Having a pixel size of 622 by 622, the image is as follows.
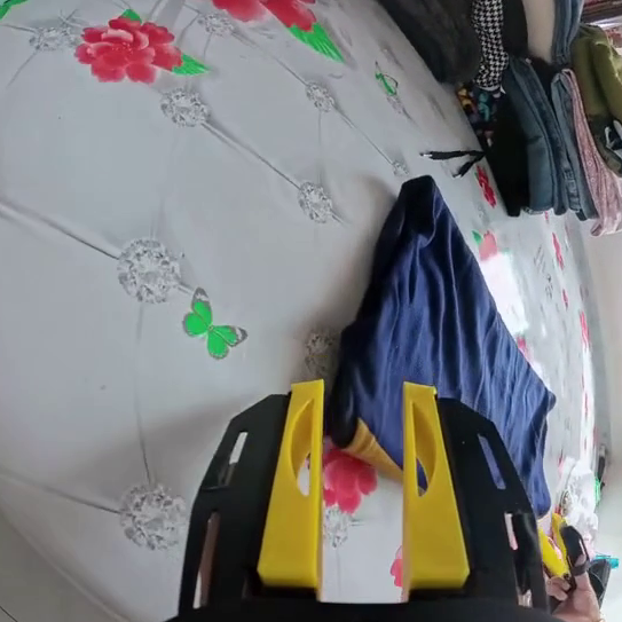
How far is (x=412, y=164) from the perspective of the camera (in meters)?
0.324

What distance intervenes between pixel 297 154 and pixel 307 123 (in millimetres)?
37

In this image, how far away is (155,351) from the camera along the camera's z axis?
0.458 feet

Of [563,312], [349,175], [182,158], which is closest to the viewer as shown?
[182,158]

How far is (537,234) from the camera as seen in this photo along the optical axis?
699 mm

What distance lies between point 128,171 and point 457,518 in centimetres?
19.8

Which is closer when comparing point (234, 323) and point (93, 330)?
point (93, 330)

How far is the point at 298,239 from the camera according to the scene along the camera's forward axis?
209 mm

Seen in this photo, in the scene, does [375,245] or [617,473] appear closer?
[375,245]

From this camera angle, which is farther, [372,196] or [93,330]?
[372,196]

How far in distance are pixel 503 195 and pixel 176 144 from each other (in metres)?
0.566

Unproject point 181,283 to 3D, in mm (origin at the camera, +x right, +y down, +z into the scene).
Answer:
(-63, -15, 156)

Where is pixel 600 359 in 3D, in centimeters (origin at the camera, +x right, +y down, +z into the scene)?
(157.7, 17.9, 128.9)

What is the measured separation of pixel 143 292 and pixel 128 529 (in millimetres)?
105

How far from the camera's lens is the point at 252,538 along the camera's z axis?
0.200ft

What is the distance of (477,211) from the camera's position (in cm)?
42.2

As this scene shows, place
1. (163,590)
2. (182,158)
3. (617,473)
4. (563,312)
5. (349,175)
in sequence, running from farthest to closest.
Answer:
(617,473)
(563,312)
(349,175)
(182,158)
(163,590)

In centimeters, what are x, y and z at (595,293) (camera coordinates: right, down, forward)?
(140.4, -17.2, 122.8)

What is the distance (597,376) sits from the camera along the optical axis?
52.09 inches

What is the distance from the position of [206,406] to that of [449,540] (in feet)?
0.405

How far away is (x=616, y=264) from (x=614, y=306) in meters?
0.230

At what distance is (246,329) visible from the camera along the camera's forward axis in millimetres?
172

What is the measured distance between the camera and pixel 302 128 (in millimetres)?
234
